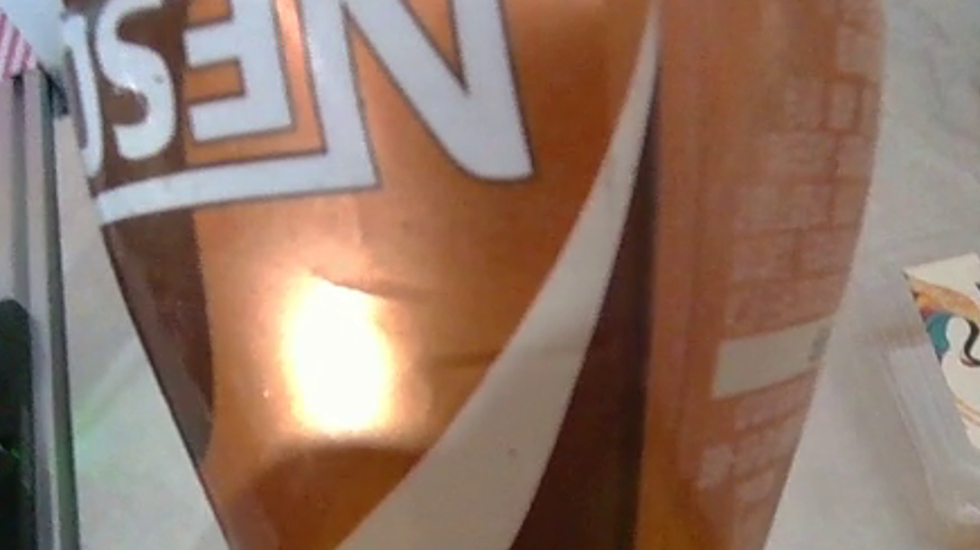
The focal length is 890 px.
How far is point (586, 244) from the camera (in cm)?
5.2
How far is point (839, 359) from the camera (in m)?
0.360
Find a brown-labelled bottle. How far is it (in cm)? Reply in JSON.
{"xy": [476, 318], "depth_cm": 5.2}
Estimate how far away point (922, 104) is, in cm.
42.8
